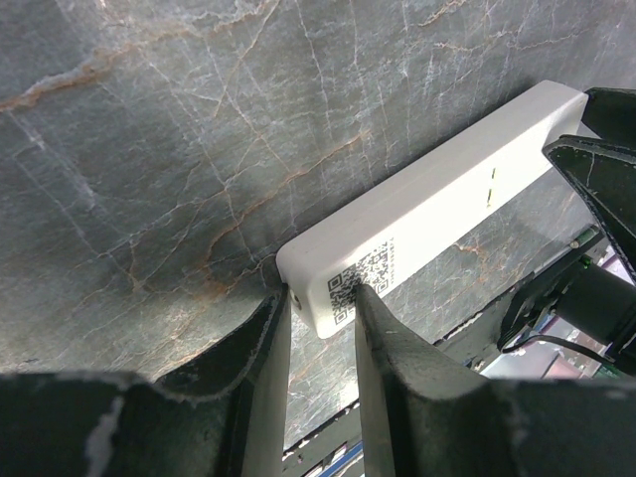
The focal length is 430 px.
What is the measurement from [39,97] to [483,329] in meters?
0.34

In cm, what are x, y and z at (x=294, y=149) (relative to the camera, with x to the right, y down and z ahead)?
(-0.7, -2.5, 12.2)

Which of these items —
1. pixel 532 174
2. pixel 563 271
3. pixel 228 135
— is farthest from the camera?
pixel 563 271

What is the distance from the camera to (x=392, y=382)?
7.0 centimetres

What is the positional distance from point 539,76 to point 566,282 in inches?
10.68

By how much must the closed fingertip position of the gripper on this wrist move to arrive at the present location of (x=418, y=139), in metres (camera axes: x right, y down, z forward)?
(0.036, -0.055, 0.008)

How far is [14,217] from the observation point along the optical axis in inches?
3.38

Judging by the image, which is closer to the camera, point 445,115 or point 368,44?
point 368,44

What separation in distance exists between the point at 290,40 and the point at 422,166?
0.233 ft

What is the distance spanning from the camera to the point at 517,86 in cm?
18.2

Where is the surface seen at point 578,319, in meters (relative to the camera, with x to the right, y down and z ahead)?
(0.242, 0.075, 0.391)

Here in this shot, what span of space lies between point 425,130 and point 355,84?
0.04 metres

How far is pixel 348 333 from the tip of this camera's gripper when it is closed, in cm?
6.1

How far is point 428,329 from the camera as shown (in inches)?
10.62

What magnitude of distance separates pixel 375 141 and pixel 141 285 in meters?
0.08

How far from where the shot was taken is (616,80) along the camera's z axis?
0.25 metres

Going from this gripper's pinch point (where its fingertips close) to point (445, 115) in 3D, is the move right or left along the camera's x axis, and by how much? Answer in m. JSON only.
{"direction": "right", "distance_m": 0.046}

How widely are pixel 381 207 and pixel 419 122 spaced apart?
35mm

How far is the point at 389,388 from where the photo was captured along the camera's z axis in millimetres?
69

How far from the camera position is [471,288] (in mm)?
280

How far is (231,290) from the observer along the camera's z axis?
0.14 m

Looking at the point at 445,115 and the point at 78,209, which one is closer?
the point at 78,209

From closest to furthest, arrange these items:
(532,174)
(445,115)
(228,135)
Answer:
(228,135)
(445,115)
(532,174)

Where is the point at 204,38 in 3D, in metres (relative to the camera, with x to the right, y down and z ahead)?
(-0.024, -0.042, 0.091)

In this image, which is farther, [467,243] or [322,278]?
[467,243]

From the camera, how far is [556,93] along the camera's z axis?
175 millimetres

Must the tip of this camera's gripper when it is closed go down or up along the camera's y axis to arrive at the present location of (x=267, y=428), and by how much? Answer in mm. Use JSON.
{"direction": "down", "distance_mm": 18}
